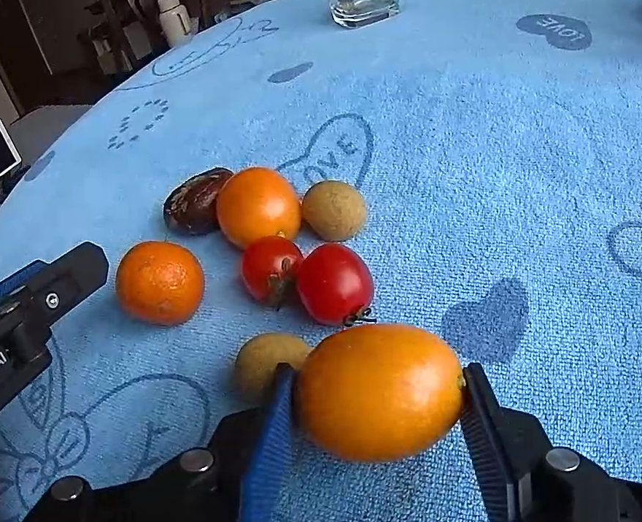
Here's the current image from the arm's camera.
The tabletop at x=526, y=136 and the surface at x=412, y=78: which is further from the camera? The surface at x=412, y=78.
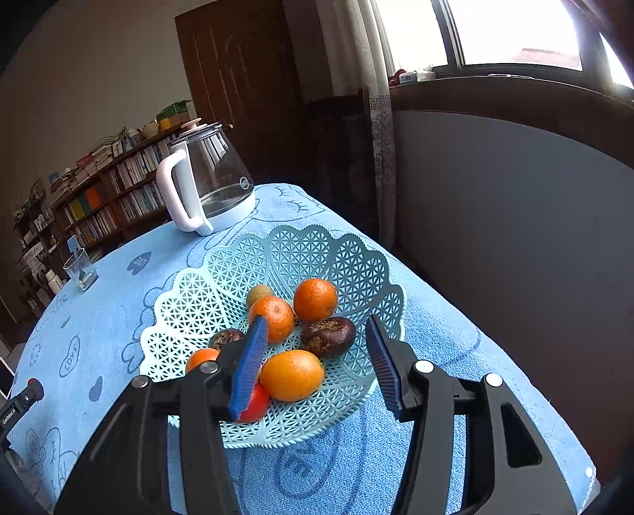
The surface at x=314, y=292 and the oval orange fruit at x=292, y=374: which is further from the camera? The surface at x=314, y=292.
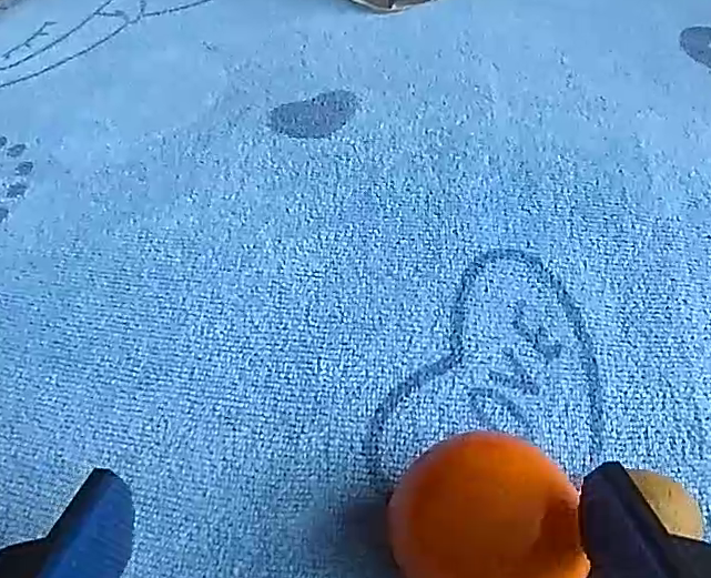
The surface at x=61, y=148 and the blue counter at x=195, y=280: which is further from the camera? The surface at x=61, y=148.
